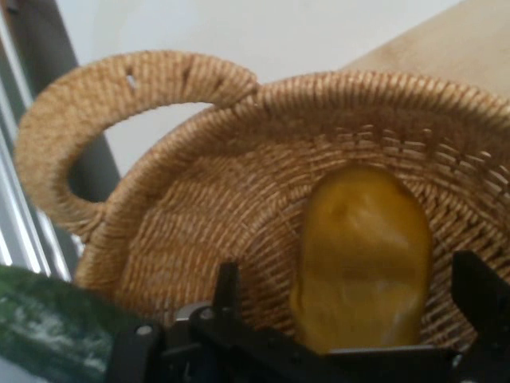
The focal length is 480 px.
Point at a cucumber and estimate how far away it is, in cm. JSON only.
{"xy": [48, 330], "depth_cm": 18.9}
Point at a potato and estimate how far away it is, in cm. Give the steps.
Position in the image: (362, 256)
Edges: (300, 252), (431, 275)
Size in the image = √((431 − 300)² + (275 − 252)²) = 133 px
Physical size ≈ 5.4 cm
Distance from the camera = focal length × physical size / size in the image = 480 × 5.4 / 133 = 19.5 cm
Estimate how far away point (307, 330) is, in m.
0.207
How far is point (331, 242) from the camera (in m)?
0.201
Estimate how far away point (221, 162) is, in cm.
23.4
